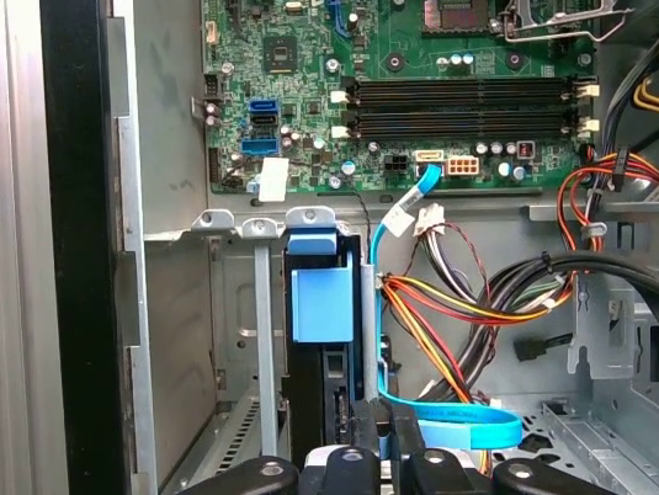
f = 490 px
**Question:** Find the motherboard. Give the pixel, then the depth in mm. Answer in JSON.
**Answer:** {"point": [423, 58], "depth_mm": 301}

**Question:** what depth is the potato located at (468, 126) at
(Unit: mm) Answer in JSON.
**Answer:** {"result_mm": null}

